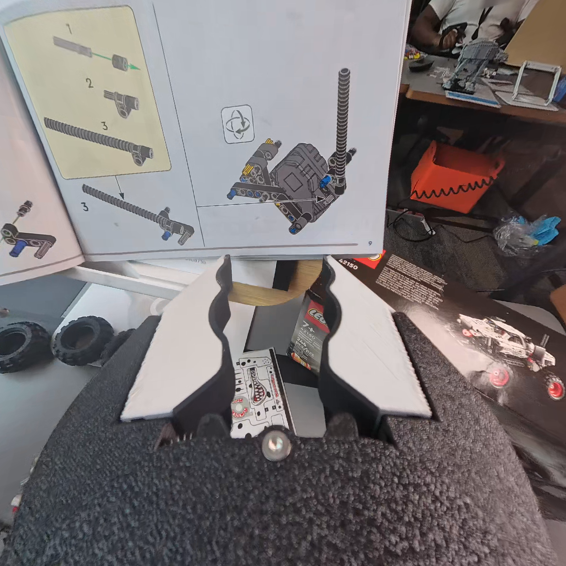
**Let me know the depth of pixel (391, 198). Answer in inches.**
I'd say 69 in.

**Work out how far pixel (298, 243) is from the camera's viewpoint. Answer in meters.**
Approximately 0.15 m.

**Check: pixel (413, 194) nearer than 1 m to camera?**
No.

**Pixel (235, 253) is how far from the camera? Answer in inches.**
About 6 in.

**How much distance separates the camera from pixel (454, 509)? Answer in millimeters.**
It's roughly 44 mm from the lens.

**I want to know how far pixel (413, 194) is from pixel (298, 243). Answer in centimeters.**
About 186 cm apart.

